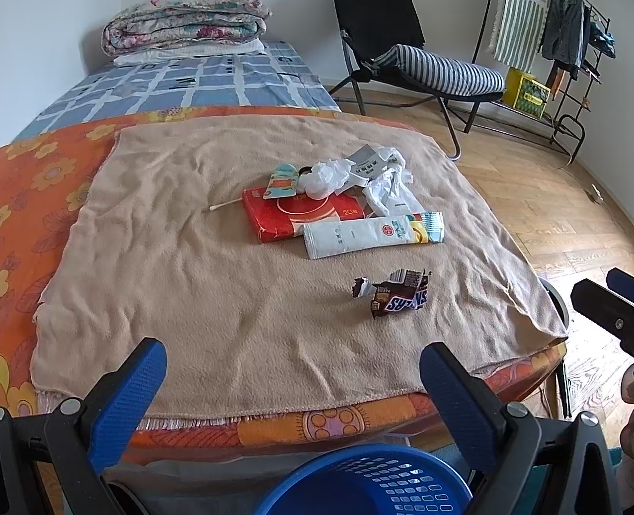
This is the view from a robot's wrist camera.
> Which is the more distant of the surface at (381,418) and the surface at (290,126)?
the surface at (290,126)
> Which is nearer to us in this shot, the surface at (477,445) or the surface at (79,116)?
the surface at (477,445)
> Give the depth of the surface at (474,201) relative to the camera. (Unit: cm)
50.7 cm
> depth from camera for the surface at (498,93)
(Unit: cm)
98.7 cm
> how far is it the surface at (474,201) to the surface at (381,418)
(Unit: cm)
42.7 cm
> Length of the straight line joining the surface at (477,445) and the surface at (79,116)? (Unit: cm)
99.5 cm
